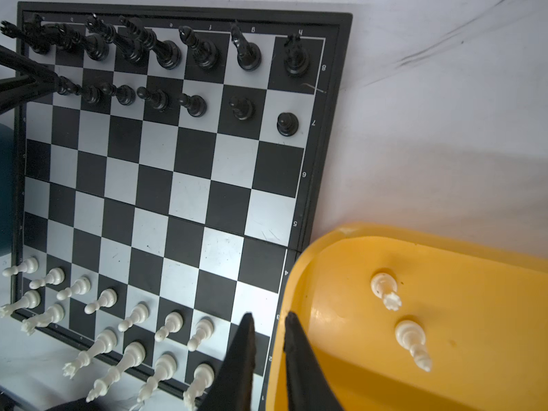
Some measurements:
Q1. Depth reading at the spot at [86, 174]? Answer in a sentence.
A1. The spot at [86, 174] sits about 215 millimeters away.

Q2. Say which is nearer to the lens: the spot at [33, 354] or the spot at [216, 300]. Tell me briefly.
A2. The spot at [216, 300].

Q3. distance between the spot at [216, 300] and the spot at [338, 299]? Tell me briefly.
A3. roughly 102 millimeters

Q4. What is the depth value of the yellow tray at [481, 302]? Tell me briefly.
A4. 171 millimeters from the camera.

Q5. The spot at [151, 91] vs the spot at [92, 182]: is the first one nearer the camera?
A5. Yep

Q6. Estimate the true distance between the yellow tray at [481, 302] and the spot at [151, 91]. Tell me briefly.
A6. About 288 millimeters.

